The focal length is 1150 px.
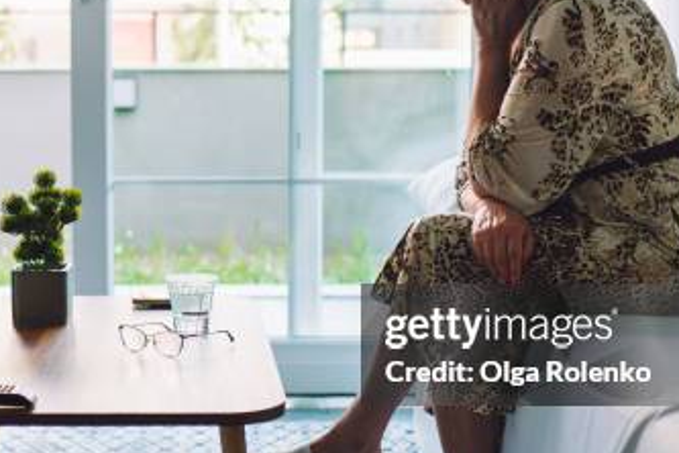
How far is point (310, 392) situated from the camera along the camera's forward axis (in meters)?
3.37

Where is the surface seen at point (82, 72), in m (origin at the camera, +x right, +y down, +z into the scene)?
(-0.73, -0.44, 3.23)

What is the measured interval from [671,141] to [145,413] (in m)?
0.95

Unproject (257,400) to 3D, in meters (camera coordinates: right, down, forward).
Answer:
(-0.12, 0.26, 1.70)

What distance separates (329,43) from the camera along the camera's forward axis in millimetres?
3341

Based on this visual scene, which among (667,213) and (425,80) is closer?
(667,213)

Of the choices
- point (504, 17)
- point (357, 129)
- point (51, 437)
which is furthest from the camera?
point (357, 129)

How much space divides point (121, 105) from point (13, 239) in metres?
3.46

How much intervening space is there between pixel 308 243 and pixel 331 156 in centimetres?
27

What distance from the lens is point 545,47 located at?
1.85 meters

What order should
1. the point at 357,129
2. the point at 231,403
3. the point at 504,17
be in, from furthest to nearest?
the point at 357,129 → the point at 504,17 → the point at 231,403

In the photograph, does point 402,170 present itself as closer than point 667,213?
No

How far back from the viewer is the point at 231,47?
3321 mm

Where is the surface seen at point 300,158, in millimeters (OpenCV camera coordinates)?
(-114, -201, 3377)

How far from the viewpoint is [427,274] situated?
195 centimetres

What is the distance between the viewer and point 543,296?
193 centimetres

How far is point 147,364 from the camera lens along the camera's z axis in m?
1.91

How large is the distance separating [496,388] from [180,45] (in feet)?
5.71

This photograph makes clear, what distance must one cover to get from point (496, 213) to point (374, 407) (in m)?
0.42

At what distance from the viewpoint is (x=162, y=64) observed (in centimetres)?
329

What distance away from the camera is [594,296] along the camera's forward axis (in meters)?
1.89

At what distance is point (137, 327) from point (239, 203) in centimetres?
127

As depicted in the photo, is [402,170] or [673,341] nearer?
[673,341]
